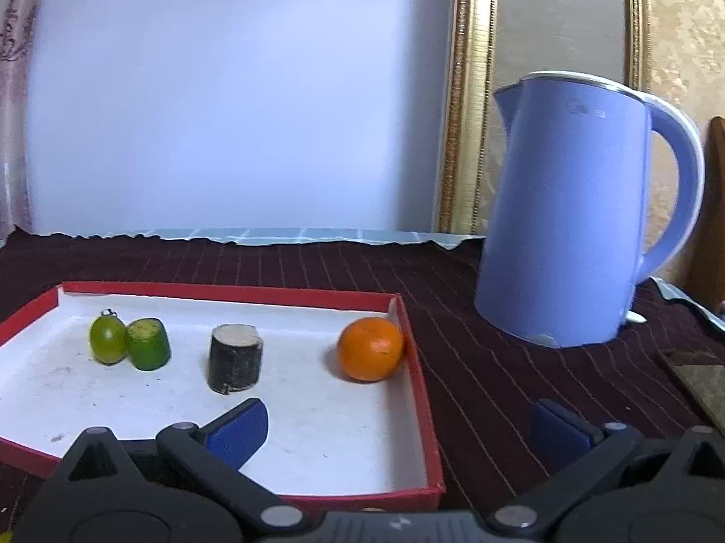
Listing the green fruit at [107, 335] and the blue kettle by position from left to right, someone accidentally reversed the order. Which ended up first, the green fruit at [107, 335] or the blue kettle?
The blue kettle.
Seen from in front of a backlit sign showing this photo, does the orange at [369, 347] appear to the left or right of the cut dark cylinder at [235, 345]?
Right.
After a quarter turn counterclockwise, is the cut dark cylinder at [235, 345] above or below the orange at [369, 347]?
Below.
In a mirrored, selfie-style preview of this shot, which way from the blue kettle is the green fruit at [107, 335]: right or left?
Right.
